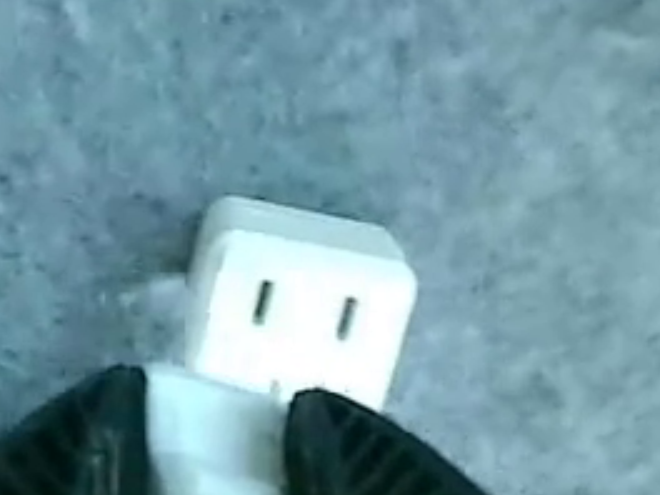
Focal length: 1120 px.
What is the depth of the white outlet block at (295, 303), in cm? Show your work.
Actual span ≈ 3.1 cm
Endpoints: (189, 280), (406, 327)
Apparent span = sqrt((406 - 189)^2 + (327 - 280)^2) = 222 px
Depth = focal length * actual span / apparent span = 1120 * 3.1 / 222 = 15.6 cm
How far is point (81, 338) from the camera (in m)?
0.170
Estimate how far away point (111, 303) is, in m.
0.169
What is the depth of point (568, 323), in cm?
17.8
